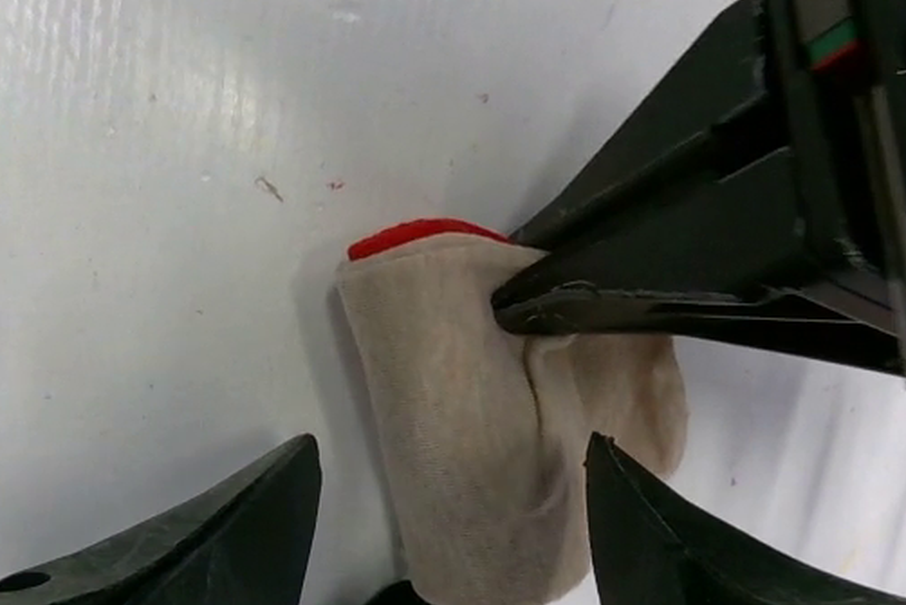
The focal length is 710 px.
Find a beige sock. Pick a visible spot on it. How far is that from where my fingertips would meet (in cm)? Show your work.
Where the fingertips would meet: at (449, 455), depth ≈ 14.9 cm
Beige sock: at (489, 414), depth ≈ 15.4 cm
Ahead = object depth - fingertip depth = 15.4 - 14.9 = 0.5 cm
Right of the fingertips ≈ 0.9 cm
Down from the fingertips ≈ -0.8 cm
Distance = √(ahead² + right² + down²) = √(0.5² + 0.9² + (-0.8)²) = 1.3 cm
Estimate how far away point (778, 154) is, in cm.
10.4
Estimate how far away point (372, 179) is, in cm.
16.2
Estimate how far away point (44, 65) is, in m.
0.127
